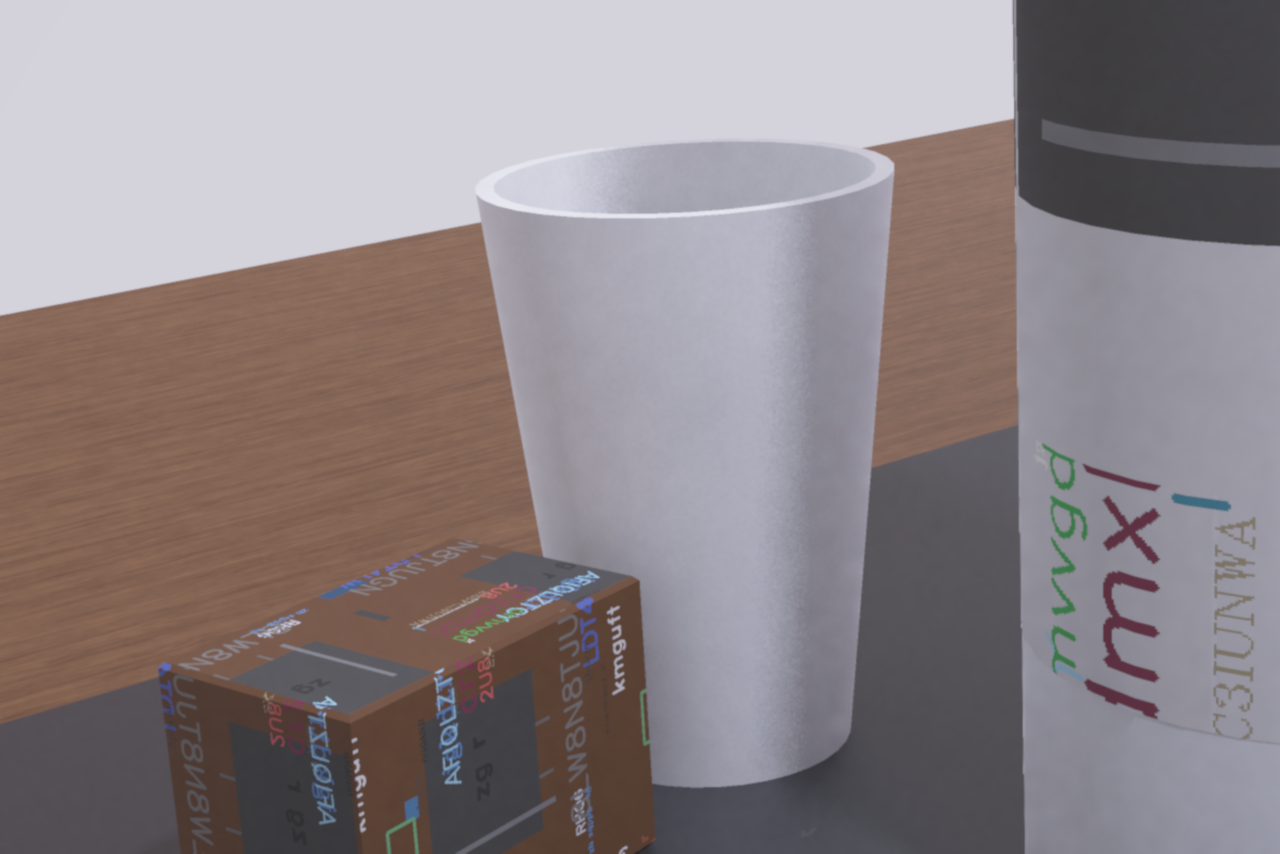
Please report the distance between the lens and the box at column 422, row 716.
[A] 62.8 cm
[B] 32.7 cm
B
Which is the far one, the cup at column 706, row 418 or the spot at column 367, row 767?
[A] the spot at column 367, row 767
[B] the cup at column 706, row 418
B
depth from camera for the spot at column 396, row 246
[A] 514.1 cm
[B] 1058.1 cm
A
